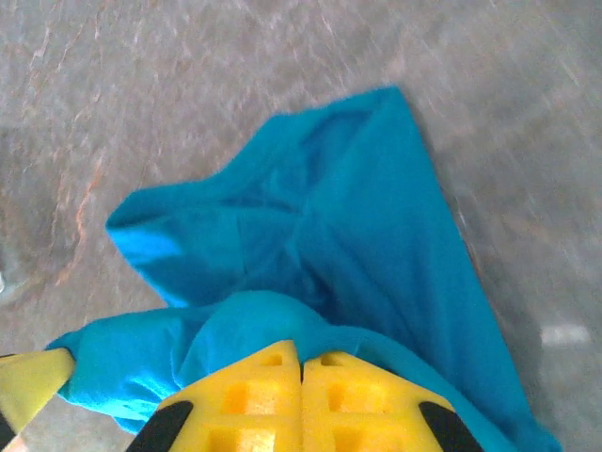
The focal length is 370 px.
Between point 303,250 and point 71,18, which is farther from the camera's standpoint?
point 71,18

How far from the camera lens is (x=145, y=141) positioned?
0.260 m

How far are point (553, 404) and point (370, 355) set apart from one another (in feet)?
0.499

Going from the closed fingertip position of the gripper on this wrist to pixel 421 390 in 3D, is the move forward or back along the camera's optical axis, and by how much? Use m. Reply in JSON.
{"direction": "back", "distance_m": 0.026}

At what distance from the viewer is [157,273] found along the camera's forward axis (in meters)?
0.265

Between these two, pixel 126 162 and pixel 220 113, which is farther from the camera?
pixel 126 162

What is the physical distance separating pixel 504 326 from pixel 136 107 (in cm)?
26.4

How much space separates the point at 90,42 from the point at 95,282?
0.211 meters

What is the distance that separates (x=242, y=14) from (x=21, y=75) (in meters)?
0.227

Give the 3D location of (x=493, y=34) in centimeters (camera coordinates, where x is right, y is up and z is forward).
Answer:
(7.8, 7.7, 15.0)

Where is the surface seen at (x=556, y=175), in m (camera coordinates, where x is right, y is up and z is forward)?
(0.107, 0.020, 0.155)

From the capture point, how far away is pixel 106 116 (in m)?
0.270

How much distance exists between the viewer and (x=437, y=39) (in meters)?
0.159

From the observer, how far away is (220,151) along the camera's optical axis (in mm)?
232

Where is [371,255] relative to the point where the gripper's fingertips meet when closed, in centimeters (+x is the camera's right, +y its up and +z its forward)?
(3.4, 1.8, 9.6)

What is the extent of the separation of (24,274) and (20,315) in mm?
78

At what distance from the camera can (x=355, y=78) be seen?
0.181 meters

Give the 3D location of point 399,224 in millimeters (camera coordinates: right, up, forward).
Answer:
(46, -1, 181)

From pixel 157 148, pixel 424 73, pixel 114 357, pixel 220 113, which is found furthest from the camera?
pixel 157 148

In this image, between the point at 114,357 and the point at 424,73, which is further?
the point at 114,357

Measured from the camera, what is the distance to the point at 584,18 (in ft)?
0.446

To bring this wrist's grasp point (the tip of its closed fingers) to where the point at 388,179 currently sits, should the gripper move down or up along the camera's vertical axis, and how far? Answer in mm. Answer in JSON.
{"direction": "up", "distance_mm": 56}

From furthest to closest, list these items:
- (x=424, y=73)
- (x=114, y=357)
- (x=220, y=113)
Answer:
(x=220, y=113)
(x=114, y=357)
(x=424, y=73)

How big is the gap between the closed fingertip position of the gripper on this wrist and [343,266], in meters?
0.106

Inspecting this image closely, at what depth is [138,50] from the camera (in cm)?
23.7

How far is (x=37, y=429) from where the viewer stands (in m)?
0.548

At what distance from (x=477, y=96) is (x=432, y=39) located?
3.2 centimetres
